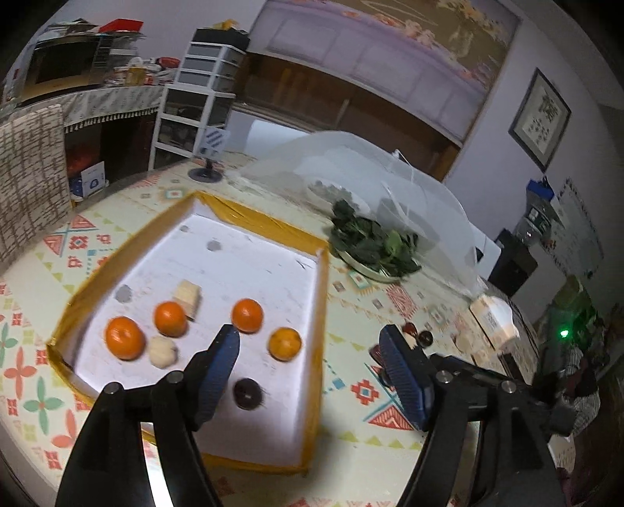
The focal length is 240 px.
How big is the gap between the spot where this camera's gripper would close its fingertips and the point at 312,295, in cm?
19.0

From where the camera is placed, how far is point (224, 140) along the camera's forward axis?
17.18 inches

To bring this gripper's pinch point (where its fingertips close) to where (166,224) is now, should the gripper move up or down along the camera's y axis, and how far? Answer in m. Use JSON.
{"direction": "up", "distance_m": 0.089}

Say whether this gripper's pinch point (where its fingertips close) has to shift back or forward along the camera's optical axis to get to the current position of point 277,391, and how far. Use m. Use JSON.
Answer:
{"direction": "forward", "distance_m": 0.071}

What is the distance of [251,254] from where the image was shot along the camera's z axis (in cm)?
33.6

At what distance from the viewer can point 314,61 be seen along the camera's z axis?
1.05 metres

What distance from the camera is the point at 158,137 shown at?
1.17 meters

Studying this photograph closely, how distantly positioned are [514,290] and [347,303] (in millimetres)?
1809

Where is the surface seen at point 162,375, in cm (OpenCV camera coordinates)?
(-12.8, 9.6, 16.2)

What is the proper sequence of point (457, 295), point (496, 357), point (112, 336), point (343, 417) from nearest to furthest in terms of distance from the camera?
point (112, 336) → point (343, 417) → point (496, 357) → point (457, 295)

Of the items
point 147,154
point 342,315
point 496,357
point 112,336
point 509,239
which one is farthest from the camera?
point 509,239

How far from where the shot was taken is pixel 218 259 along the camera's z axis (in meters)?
0.30

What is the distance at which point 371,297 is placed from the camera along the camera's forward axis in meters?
0.38

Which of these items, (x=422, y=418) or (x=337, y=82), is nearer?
(x=422, y=418)

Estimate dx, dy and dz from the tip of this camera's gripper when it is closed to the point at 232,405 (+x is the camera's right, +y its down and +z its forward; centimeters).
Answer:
(-6.7, 8.7, 4.3)

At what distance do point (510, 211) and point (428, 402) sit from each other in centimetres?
197.3

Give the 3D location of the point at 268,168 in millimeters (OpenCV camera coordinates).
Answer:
(-94, -219, 510)

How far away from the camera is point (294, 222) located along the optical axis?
46.8 cm

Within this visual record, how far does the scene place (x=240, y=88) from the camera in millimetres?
1270

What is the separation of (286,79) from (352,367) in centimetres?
170.5

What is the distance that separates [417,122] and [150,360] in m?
1.70

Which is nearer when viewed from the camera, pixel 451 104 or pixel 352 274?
pixel 352 274

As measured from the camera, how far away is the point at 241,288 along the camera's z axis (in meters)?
0.28

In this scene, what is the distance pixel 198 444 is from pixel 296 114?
5.606 feet

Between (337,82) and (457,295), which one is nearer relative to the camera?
(457,295)

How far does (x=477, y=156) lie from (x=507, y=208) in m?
0.49

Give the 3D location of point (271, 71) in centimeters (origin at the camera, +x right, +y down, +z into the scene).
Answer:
(-26.5, -131.4, 123.2)
